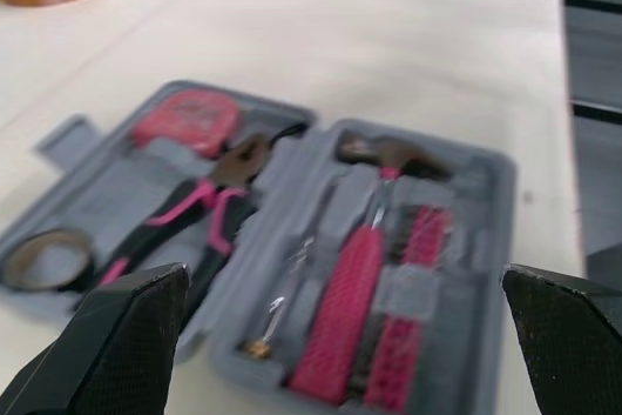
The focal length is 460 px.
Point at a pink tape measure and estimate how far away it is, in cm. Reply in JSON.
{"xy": [186, 122], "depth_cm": 30.1}
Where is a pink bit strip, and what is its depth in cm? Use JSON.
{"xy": [399, 348], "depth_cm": 20.0}
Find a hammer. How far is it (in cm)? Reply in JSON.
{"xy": [345, 314], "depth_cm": 21.1}
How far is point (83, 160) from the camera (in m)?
0.272
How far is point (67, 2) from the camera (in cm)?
46.4
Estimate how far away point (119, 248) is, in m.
0.234
